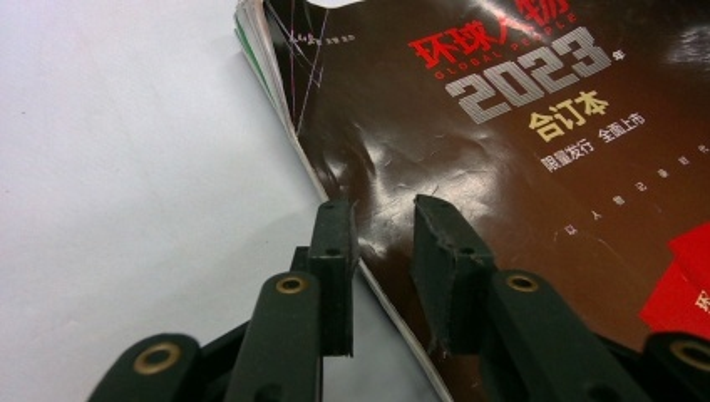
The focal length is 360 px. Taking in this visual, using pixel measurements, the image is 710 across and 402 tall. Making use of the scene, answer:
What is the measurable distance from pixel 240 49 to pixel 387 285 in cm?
12.1

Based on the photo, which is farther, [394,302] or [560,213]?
[560,213]

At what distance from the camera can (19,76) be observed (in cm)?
13.8

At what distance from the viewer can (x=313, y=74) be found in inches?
5.78

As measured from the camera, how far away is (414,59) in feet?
0.541

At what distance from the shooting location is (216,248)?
0.116m

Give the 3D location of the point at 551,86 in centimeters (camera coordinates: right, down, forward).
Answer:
(9.5, -5.5, 17.4)

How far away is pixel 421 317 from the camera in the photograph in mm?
96

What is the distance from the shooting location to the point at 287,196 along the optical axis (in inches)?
4.87

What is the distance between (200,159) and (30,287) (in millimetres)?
60

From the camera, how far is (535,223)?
0.386 ft

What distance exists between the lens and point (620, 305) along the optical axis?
11.5 centimetres

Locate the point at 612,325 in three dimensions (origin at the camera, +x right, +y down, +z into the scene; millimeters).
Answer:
(75, 36, 105)

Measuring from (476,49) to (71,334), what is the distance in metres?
0.191

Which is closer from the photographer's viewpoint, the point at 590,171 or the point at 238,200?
the point at 238,200

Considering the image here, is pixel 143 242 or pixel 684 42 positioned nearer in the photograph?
pixel 143 242

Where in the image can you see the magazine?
(518, 168)

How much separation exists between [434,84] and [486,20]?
5.7 cm
